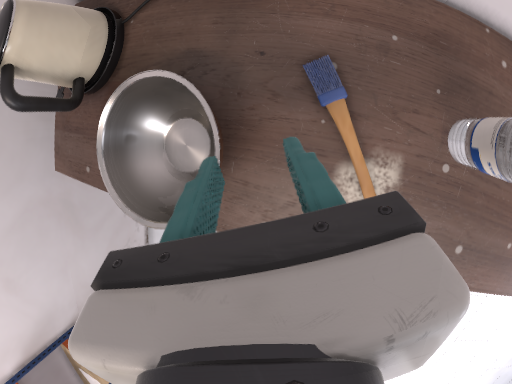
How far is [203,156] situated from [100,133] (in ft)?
0.500

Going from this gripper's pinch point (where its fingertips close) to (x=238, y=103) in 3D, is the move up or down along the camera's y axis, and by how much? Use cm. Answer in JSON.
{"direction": "up", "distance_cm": 9.6}

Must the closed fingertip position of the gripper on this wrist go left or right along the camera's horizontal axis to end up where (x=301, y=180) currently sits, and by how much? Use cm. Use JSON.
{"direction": "right", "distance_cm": 2.5}

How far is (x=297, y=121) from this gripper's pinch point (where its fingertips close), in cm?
14.4

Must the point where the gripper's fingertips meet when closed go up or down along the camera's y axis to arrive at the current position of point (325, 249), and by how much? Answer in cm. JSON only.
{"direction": "down", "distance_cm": 3.8}

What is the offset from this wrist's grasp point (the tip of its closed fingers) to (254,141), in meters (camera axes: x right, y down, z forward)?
(0.001, -0.044, 0.137)

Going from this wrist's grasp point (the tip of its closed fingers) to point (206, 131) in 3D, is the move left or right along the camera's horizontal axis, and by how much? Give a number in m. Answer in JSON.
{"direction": "left", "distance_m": 0.067}

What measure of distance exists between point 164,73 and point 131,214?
0.597 ft

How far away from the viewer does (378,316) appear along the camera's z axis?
40mm

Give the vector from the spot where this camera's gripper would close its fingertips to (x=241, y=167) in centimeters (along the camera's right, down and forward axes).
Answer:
(-1.7, -1.0, 15.0)

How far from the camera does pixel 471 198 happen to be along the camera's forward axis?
0.836 ft

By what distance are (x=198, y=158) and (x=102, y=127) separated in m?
0.146

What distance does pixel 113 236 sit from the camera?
113.0 cm

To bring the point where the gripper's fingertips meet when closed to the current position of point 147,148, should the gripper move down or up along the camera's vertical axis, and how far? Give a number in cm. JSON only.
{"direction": "up", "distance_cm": 4.3}

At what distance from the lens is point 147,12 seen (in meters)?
0.308

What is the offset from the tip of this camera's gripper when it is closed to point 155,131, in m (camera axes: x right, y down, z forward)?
(-0.150, -0.068, 0.156)

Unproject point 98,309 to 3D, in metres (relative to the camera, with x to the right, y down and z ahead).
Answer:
(-0.047, 0.035, 0.057)

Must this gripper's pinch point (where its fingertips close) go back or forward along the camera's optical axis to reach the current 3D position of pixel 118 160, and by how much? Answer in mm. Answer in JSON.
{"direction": "forward", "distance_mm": 128}

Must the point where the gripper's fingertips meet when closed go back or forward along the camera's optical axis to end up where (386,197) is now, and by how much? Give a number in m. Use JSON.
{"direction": "back", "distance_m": 0.113}

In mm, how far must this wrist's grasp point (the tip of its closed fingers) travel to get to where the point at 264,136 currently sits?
141
